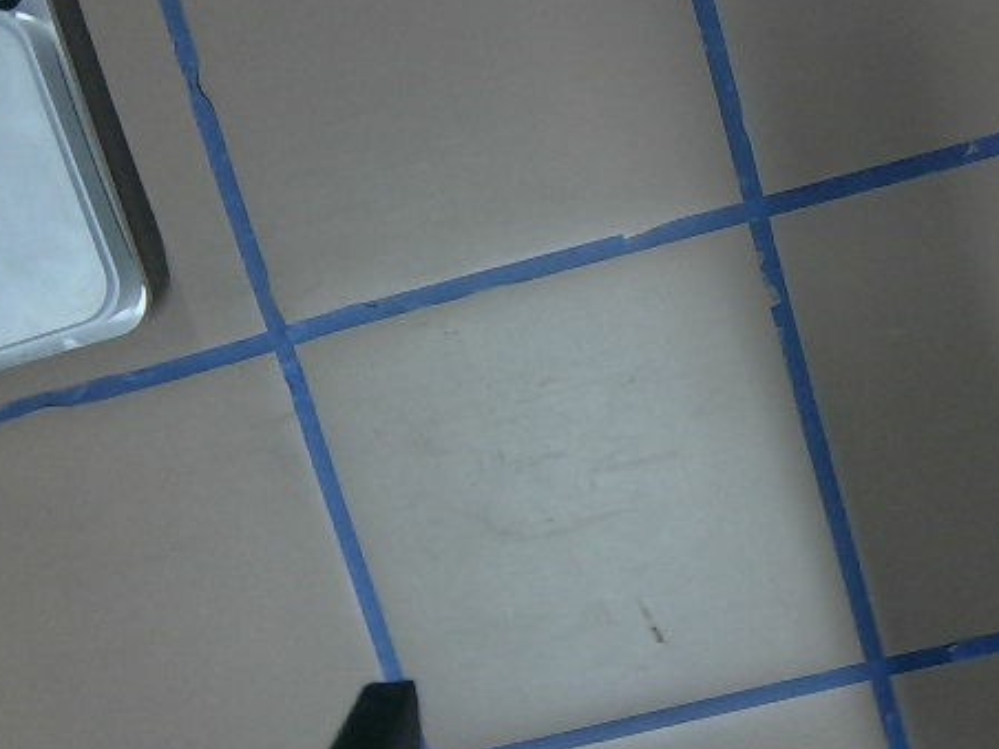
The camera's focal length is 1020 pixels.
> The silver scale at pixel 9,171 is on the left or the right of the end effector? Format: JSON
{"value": "left"}
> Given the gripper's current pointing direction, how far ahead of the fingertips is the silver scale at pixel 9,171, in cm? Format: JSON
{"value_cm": 30.8}
